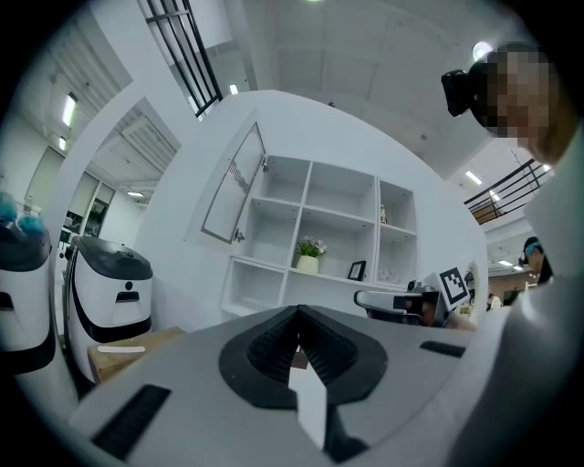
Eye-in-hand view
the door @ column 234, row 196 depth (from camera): 55.2 centimeters
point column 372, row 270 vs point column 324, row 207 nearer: Point column 372, row 270
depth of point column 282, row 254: 85.2 centimeters
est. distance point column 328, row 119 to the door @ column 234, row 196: 148.5 centimeters
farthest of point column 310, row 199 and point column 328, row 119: Point column 328, row 119
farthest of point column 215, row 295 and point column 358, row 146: Point column 358, row 146
